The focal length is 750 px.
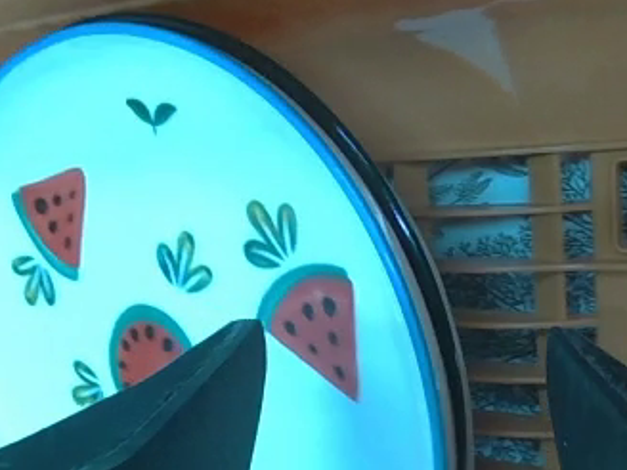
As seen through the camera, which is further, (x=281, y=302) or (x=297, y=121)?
(x=281, y=302)

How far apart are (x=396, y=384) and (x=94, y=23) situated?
0.402 feet

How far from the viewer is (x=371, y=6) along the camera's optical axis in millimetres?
207

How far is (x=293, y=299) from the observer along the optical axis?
18.7 cm

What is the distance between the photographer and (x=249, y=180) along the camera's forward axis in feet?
0.62

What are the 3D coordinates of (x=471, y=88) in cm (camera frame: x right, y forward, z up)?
(4.4, 20.6, 4.1)

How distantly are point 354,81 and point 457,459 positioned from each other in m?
0.12

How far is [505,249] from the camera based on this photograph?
0.21 m

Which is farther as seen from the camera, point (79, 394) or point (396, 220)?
point (79, 394)

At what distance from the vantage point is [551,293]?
0.20 m

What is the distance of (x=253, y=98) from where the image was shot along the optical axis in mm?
178

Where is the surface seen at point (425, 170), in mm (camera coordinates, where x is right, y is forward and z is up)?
(33, 220, 19)

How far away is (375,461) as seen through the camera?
17.5 centimetres

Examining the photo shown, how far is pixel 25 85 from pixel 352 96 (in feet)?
0.31

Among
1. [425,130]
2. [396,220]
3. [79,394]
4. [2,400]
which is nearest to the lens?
[396,220]

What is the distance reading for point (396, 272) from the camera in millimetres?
160

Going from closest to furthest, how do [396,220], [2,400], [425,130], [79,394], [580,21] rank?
[396,220], [580,21], [425,130], [79,394], [2,400]

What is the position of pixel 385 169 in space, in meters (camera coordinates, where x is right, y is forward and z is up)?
(0.022, 0.227, 0.020)

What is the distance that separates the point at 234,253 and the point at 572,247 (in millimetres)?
90

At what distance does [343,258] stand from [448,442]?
48 millimetres

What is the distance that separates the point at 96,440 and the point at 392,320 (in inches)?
3.35

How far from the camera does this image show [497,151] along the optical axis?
0.673 ft

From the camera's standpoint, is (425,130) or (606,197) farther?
(425,130)
